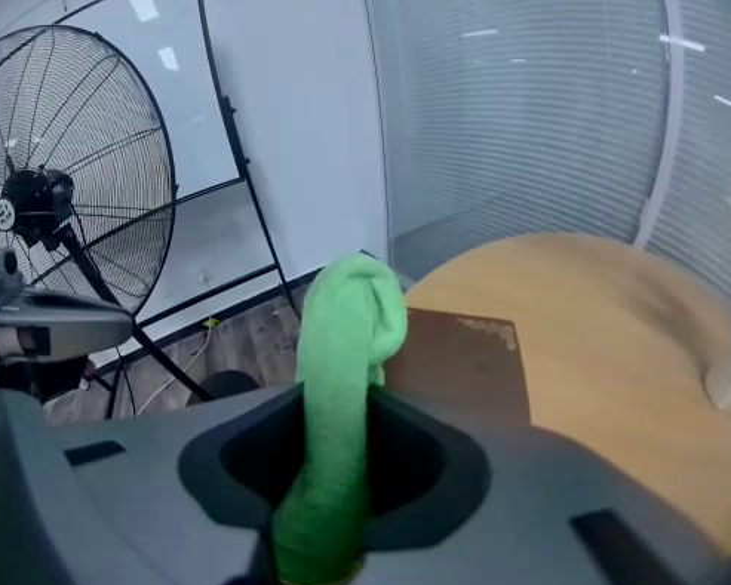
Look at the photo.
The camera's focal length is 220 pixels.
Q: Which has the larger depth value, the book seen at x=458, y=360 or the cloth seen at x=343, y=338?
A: the book
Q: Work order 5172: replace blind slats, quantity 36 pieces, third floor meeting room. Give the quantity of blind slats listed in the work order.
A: 36 pieces
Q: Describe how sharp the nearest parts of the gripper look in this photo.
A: slightly blurry
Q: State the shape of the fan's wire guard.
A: round
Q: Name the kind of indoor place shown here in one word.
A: office
